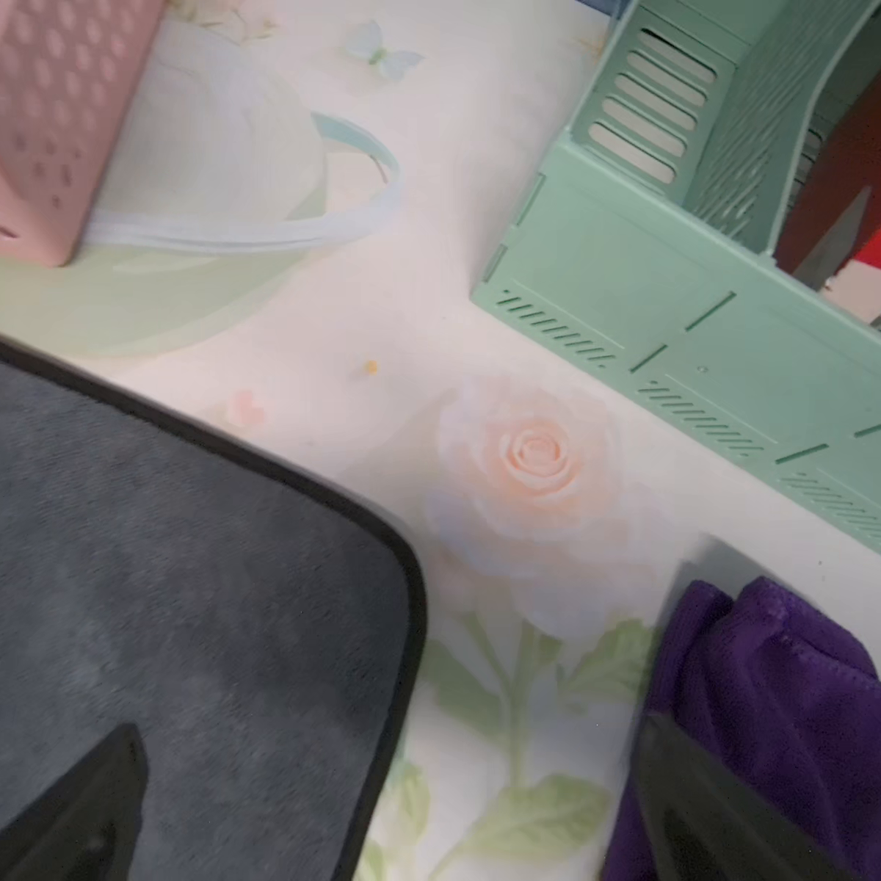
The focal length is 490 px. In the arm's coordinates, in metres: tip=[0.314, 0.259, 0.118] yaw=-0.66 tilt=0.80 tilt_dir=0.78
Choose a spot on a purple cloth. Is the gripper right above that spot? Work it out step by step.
Purple cloth: pixel (876, 775)
Spot straight below the gripper: (340, 682)
Offset right in the picture ≈ 0.223 m
Offset up in the picture ≈ -0.033 m
Picture right, in the arm's axes = (cos(yaw), sin(yaw)) = (cos(-0.66), sin(-0.66)) = (0.790, -0.613)
Picture up, in the arm's axes = (-sin(yaw), cos(yaw)) = (0.613, 0.790)
Move = offset right × picture right + offset up × picture up = 0.223 × (0.790, -0.613) + (-0.033) × (0.613, 0.790) = (0.156, -0.163) m
New position = tip + move = (0.314, 0.259) + (0.156, -0.163) = (0.470, 0.096) m
Distance to move = √(0.156² + (-0.163)²) = 0.226 m
Lined up (within 0.02 m)? 0.226 ≥ 0.02, so no
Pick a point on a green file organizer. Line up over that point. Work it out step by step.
Green file organizer: pixel (631, 273)
Spot straight below the gripper: (340, 682)
Offset right in the picture ≈ 0.106 m
Offset up in the picture ≈ 0.144 m
Picture right, in the arm's axes = (cos(yaw), sin(yaw)) = (cos(-0.66), sin(-0.66)) = (0.790, -0.613)
Picture up, in the arm's axes = (-sin(yaw), cos(yaw)) = (0.613, 0.790)
Move = offset right × picture right + offset up × picture up = 0.106 × (0.790, -0.613) + 0.144 × (0.613, 0.790) = (0.172, 0.049) m
New position = tip + move = (0.314, 0.259) + (0.172, 0.049) = (0.486, 0.308) m
Distance to move = √(0.172² + 0.049²) = 0.179 m
Lined up before the move (within 0.02 m)? 0.179 ≥ 0.02, so no
